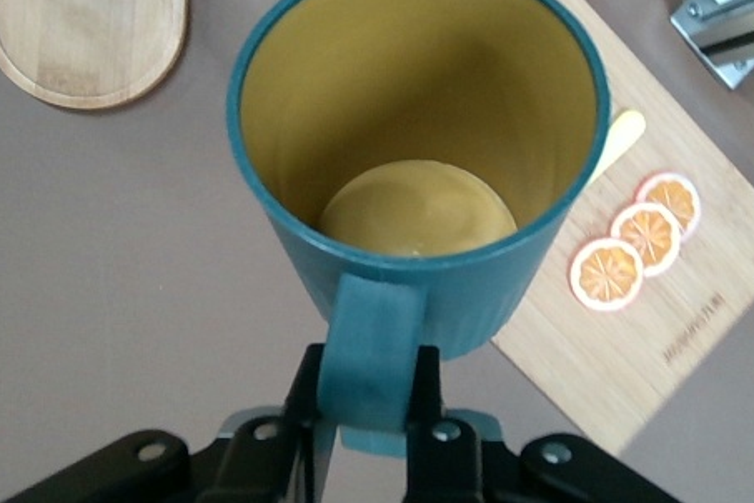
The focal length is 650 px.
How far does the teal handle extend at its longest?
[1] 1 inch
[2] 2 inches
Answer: 1
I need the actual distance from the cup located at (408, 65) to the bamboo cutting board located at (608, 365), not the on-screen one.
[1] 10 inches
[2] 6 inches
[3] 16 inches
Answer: 3
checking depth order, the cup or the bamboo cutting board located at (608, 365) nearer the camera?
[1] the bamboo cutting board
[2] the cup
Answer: 2
